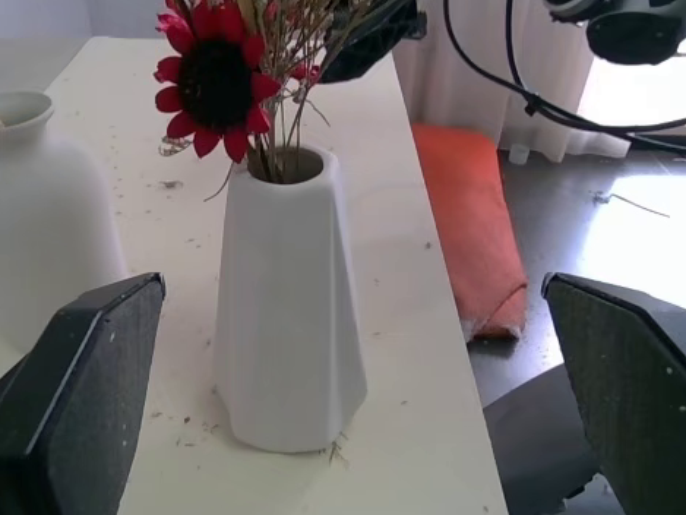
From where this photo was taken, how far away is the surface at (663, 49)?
roughly 39.6 centimeters
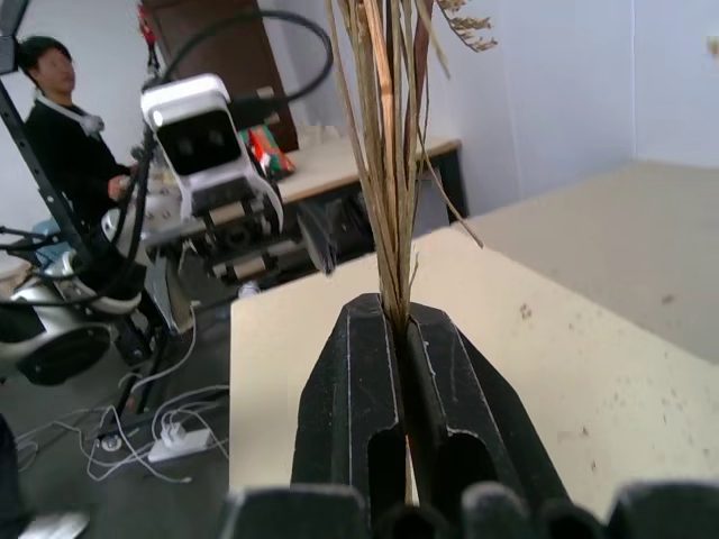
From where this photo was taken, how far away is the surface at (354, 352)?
roughly 7.0 centimeters
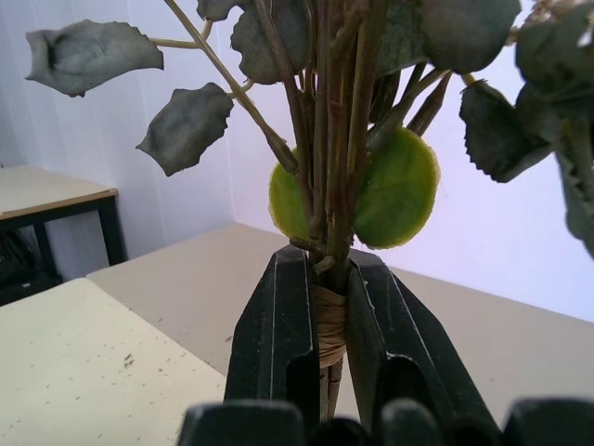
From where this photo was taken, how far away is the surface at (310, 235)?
roughly 8.9 centimeters
